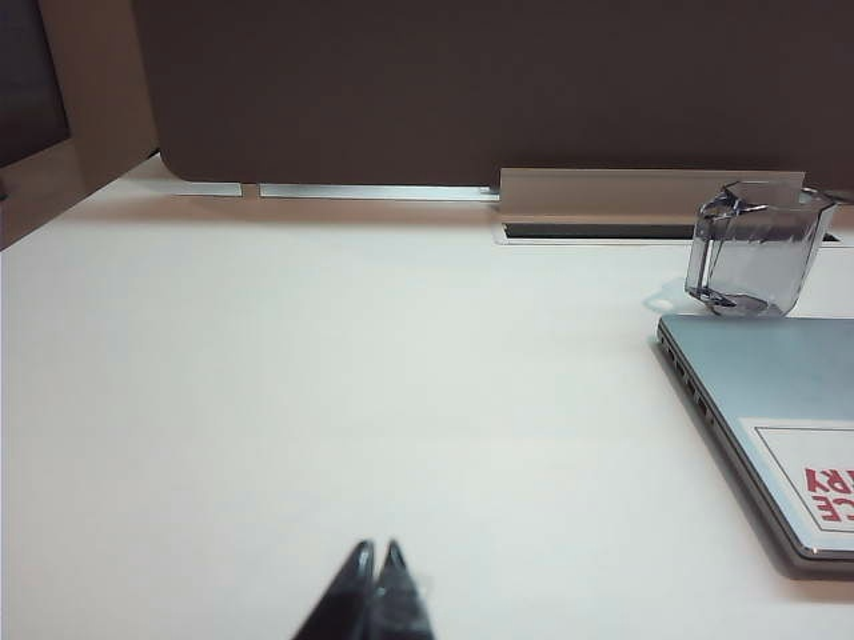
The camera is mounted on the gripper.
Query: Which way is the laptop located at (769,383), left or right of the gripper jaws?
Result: It's right for the laptop located at (769,383).
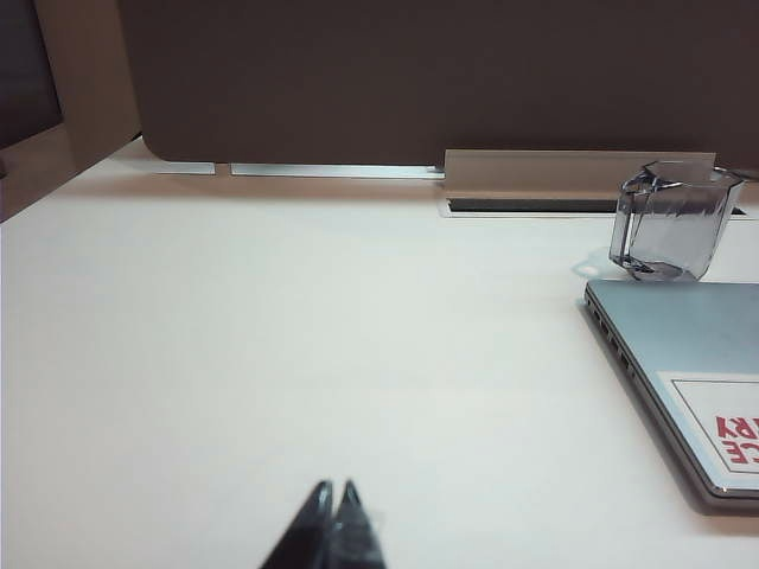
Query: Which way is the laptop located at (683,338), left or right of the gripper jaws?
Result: It's right for the laptop located at (683,338).
